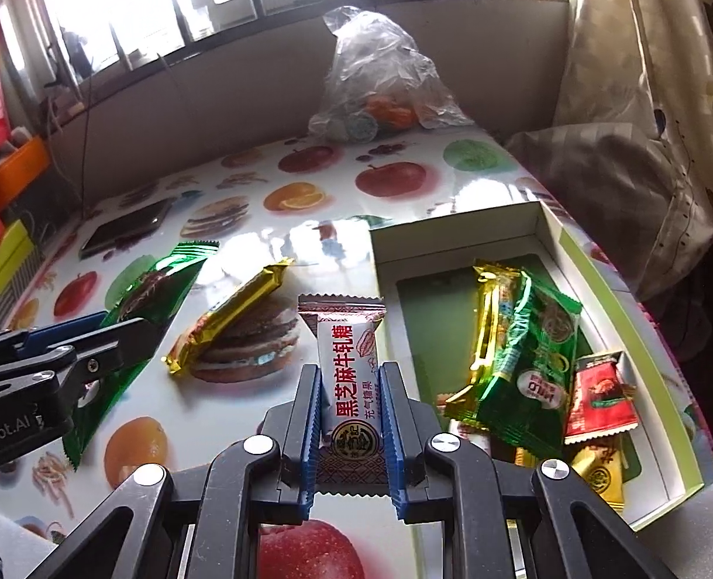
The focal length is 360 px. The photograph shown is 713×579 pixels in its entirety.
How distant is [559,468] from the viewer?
64mm

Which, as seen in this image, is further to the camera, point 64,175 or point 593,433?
point 64,175

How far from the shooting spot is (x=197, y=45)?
19.05 inches

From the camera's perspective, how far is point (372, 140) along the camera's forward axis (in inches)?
19.72

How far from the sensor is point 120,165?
22.97 inches

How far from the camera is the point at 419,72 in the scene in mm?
396

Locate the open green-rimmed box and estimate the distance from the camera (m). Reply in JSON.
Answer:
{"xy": [617, 321], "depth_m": 0.181}

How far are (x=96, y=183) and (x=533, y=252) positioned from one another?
0.784 m

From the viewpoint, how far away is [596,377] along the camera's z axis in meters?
0.161

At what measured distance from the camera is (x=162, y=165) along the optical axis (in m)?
0.605

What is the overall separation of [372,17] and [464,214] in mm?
314

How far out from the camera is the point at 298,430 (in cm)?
8.4

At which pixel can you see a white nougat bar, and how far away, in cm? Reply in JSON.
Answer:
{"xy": [351, 386], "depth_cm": 11.0}

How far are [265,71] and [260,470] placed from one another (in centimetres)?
63.4

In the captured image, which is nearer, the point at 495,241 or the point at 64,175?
the point at 495,241

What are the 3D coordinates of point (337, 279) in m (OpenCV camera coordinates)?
(-0.016, -0.008, 0.299)

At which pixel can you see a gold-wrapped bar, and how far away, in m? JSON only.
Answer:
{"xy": [231, 316], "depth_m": 0.271}

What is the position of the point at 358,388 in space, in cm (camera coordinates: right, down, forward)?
(0.1, 3.1, 11.0)

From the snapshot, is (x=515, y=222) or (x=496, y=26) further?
(x=496, y=26)

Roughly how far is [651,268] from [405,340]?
1.501 feet
